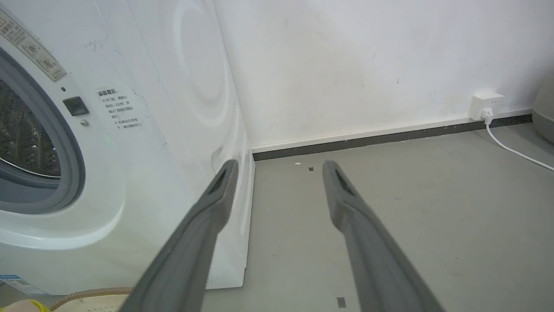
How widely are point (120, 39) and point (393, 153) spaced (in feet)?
2.84

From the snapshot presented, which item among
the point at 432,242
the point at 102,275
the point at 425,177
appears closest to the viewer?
the point at 102,275

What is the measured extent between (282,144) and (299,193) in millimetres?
222

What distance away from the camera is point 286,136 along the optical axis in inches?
33.17

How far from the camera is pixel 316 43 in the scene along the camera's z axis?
66.0cm

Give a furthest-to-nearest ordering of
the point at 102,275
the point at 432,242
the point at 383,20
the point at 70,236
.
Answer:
the point at 383,20 > the point at 432,242 > the point at 102,275 > the point at 70,236

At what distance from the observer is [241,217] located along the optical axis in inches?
22.20

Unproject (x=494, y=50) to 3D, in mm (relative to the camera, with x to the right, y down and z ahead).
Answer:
(744, -351, 677)

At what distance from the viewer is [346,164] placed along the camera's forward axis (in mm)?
808

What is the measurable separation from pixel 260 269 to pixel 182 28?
0.55 m

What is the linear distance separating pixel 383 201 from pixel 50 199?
774 millimetres

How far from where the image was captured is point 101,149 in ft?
0.94

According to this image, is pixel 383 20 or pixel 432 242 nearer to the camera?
pixel 432 242

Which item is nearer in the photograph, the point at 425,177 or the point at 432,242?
the point at 432,242

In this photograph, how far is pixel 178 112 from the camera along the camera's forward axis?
0.30m

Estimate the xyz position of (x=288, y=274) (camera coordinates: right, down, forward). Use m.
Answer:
(0.031, 0.296, 0.521)

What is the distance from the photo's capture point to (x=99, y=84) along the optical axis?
0.711 feet

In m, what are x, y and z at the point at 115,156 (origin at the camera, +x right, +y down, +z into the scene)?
(-0.221, 0.003, 0.291)

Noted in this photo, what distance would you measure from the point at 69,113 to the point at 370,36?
0.75 m

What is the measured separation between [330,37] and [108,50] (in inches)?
24.34

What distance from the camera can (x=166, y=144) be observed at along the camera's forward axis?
26.2 cm

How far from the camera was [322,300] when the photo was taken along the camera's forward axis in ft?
1.52

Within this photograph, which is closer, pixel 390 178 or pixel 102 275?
pixel 102 275
